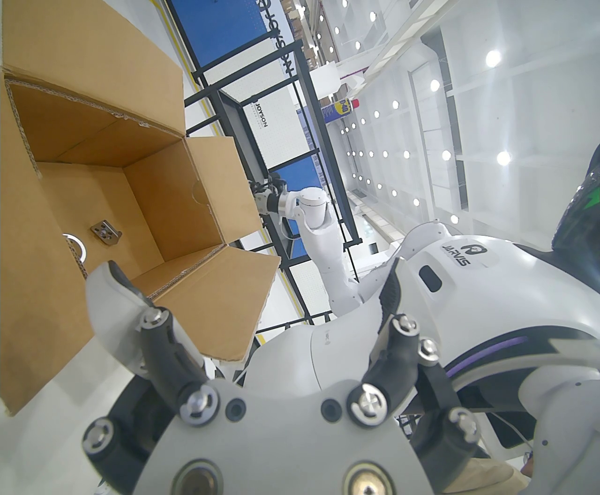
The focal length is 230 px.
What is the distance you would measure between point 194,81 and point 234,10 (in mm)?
883

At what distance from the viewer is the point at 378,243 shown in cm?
617.2

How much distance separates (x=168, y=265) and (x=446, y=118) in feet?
18.698

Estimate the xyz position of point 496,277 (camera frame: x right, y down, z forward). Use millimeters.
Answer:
(288, 35, 292)

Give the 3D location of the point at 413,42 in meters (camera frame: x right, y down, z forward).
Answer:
(2.346, -3.870, 3.849)

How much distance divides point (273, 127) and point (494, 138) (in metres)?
3.866

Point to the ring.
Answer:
(78, 246)

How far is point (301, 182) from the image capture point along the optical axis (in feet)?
10.421

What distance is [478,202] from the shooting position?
435.8 cm

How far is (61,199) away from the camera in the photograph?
31.4cm

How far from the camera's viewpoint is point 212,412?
5.4 centimetres

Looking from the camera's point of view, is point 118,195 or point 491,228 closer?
point 118,195

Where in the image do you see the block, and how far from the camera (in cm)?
(106, 231), 37.1 cm

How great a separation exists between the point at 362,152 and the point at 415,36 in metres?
2.746

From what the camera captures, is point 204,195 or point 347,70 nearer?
point 204,195

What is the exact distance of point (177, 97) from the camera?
1.302 ft

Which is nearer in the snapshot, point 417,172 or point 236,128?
point 236,128

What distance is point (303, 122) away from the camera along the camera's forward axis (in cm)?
294.9

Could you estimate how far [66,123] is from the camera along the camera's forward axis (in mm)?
257
